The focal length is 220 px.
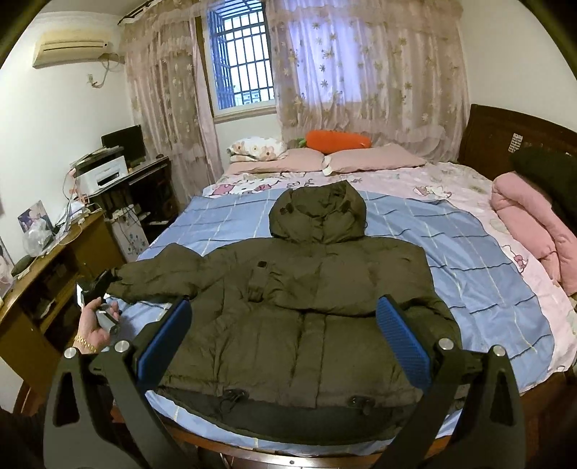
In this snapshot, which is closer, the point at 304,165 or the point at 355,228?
the point at 355,228

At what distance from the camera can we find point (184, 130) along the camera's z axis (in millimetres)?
1587

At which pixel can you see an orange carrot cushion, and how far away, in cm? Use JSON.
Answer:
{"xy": [337, 139], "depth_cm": 150.7}

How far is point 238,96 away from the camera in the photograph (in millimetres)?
2195

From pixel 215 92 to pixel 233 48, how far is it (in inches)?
36.78

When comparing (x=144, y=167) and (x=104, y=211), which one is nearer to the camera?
(x=104, y=211)

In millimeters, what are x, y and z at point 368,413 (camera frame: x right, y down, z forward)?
(120, 259, 225)

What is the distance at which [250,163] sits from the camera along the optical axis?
1450 millimetres

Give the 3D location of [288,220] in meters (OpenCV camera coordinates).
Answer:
(0.010, -0.045, 0.681)

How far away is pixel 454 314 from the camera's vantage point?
36.9 cm

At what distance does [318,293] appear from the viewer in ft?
1.427

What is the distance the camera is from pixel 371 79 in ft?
4.247

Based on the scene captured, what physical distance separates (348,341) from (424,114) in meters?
1.839

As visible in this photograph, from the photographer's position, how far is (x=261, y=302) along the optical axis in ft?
1.548

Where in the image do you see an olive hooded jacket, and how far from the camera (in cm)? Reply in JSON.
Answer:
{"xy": [306, 306], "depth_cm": 42.4}

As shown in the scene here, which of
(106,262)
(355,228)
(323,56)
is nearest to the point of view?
(355,228)

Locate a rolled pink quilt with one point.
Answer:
(533, 223)

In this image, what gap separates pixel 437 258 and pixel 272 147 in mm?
1202

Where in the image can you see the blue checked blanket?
(487, 259)

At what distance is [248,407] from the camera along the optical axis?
0.266 metres

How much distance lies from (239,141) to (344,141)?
757mm

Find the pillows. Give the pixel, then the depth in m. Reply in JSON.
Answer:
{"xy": [371, 162], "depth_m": 1.312}
